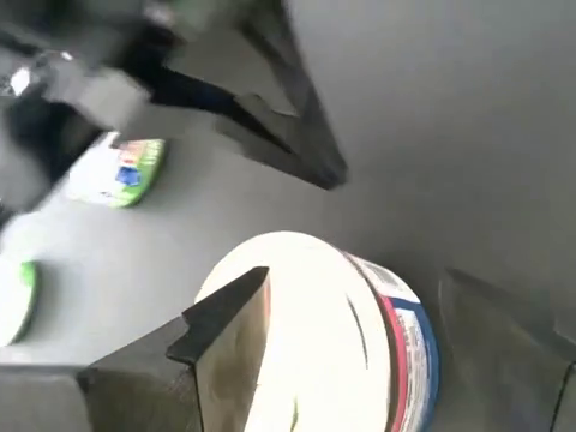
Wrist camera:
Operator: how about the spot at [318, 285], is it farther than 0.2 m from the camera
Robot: no
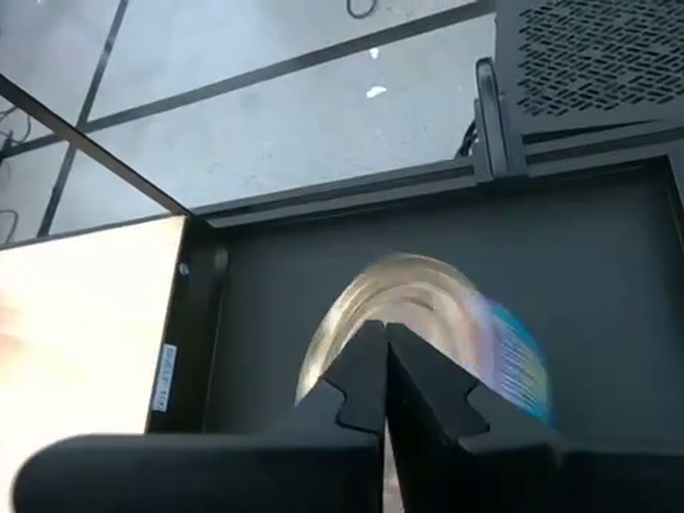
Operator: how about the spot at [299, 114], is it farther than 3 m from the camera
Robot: no
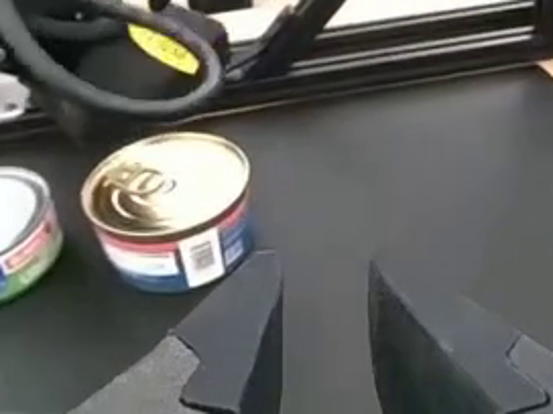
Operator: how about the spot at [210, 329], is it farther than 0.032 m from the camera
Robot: yes
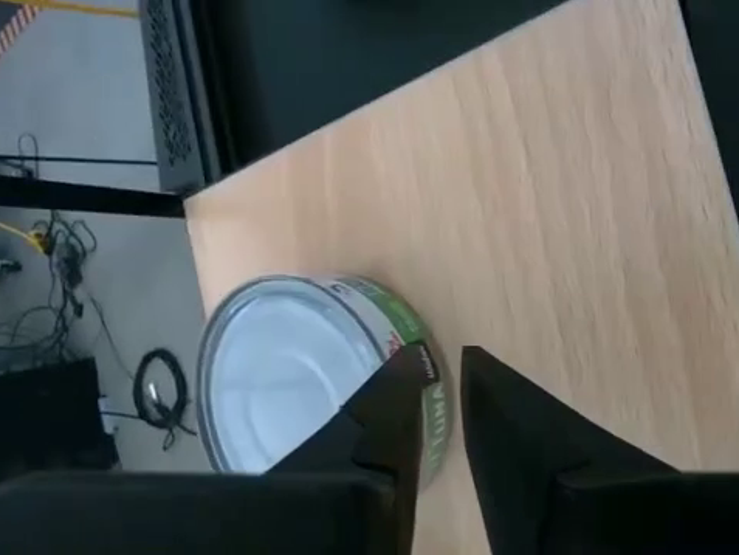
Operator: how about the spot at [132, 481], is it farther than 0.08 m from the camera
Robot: no
